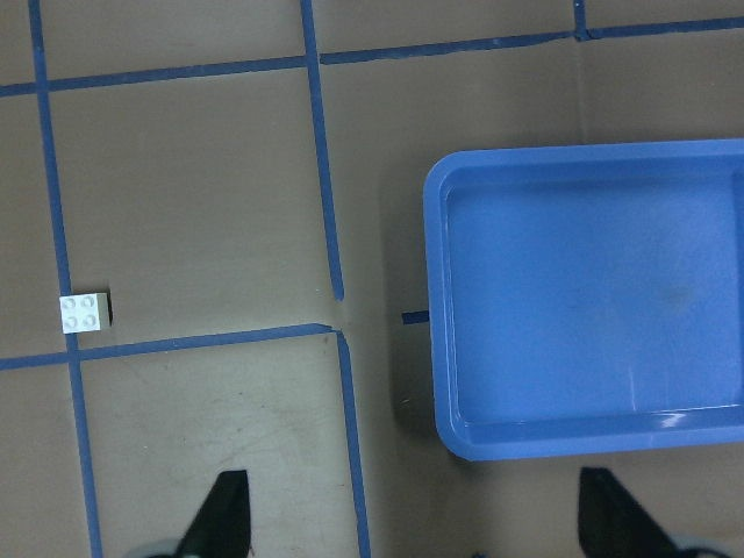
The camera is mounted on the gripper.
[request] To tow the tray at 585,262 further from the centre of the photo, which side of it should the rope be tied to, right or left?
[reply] right
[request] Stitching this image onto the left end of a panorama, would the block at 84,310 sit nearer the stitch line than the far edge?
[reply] no
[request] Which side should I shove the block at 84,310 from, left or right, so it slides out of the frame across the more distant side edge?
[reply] left
